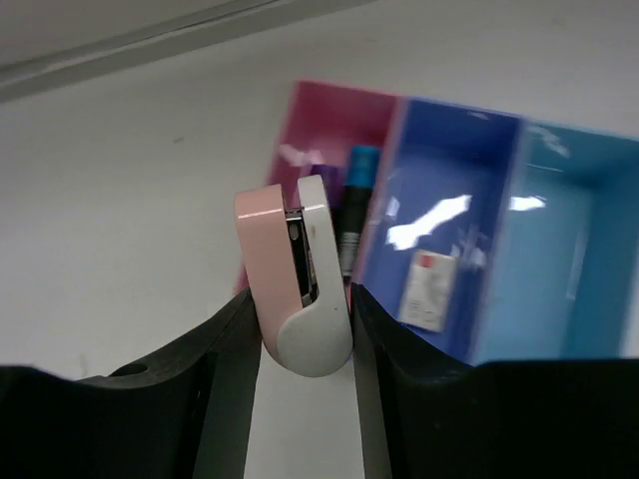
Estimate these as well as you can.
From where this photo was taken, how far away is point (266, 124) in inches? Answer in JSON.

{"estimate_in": 13.3}

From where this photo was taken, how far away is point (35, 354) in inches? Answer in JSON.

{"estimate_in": 13.5}

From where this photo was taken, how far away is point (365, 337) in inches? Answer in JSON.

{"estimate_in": 3.7}

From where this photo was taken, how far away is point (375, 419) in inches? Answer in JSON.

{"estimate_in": 3.0}

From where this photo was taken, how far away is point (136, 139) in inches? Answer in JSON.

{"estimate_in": 14.1}

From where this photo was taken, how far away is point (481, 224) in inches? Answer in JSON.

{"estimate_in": 11.2}

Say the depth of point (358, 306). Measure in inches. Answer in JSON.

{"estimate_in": 4.6}

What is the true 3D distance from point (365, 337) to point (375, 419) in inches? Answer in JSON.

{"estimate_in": 0.8}

